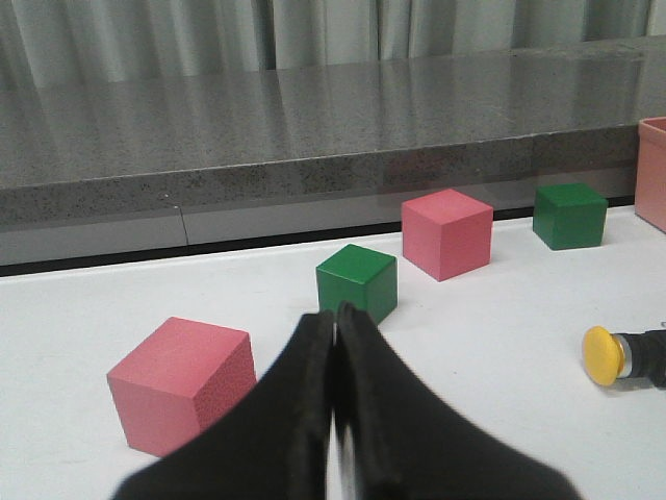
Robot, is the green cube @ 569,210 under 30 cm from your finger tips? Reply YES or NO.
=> NO
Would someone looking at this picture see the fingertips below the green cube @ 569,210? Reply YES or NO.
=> YES
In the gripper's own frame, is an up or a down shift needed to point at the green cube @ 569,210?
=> down
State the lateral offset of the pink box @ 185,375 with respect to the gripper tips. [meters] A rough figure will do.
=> left: 0.08 m
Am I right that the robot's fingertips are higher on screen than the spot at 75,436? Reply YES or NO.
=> YES
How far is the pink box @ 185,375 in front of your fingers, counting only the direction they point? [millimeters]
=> 151 mm
